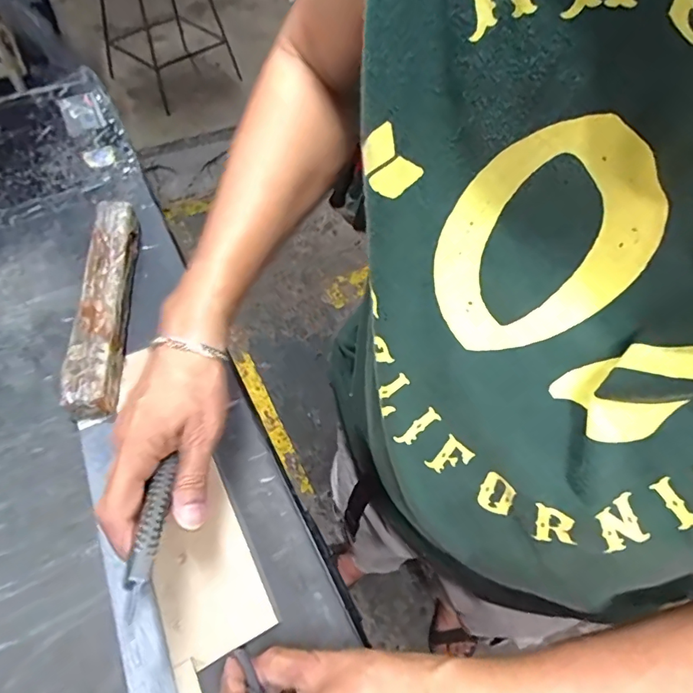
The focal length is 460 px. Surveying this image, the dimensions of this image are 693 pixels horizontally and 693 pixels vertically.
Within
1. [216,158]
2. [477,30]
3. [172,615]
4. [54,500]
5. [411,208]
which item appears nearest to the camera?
[477,30]

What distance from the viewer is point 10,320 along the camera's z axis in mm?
482

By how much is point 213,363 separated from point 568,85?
0.829 feet

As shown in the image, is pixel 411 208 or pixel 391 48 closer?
pixel 391 48

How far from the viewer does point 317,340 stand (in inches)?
60.63

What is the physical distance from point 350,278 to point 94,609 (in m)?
1.433

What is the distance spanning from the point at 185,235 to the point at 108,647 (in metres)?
1.680

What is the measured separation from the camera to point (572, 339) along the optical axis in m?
0.208

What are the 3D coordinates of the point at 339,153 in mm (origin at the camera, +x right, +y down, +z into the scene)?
(-6, -154, 369)

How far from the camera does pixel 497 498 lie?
0.240 meters

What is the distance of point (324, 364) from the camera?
1489mm

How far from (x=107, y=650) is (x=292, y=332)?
123.4 centimetres

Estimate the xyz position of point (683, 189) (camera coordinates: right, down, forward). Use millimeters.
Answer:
(115, -53, 158)

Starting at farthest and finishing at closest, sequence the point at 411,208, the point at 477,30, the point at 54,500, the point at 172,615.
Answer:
the point at 54,500 > the point at 172,615 > the point at 411,208 > the point at 477,30

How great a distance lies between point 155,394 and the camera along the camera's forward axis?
0.305m

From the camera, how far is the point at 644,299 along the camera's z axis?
190mm

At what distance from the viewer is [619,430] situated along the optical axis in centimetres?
19.9

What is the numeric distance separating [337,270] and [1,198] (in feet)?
4.401

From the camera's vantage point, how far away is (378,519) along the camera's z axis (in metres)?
0.515

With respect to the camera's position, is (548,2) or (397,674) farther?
(397,674)

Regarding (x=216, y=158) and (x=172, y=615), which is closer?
(x=172, y=615)

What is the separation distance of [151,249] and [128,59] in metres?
1.919

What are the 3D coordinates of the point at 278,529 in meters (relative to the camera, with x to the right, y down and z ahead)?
(-0.055, 0.148, 0.375)
